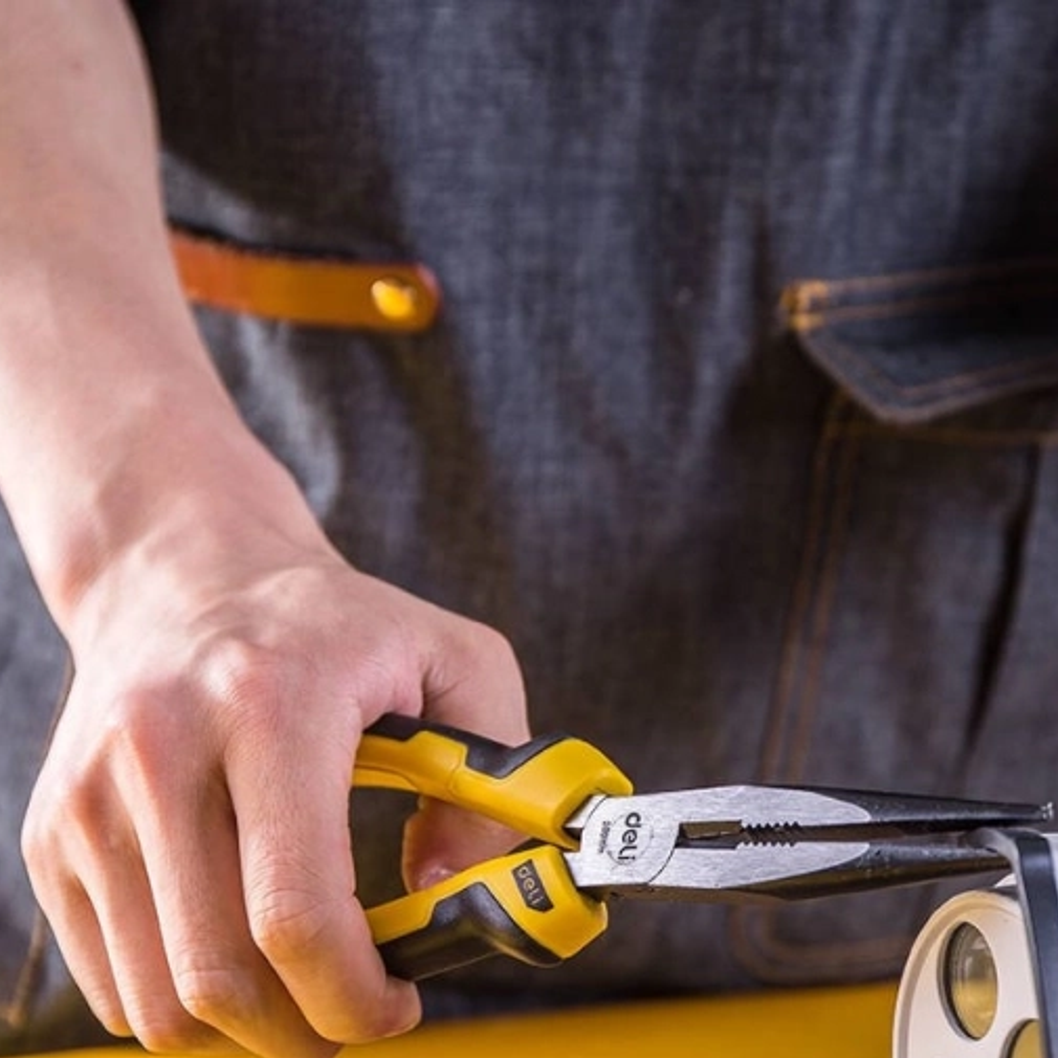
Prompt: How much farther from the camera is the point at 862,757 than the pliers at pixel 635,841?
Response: Close to 240 millimetres.

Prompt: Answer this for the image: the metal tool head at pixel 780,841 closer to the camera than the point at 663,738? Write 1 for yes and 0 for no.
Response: 1

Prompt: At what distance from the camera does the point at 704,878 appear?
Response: Estimated at 646 millimetres.

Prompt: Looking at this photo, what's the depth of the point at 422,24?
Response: Around 804 millimetres.

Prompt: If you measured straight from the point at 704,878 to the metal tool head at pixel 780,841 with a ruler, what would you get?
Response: It's about 17 millimetres.

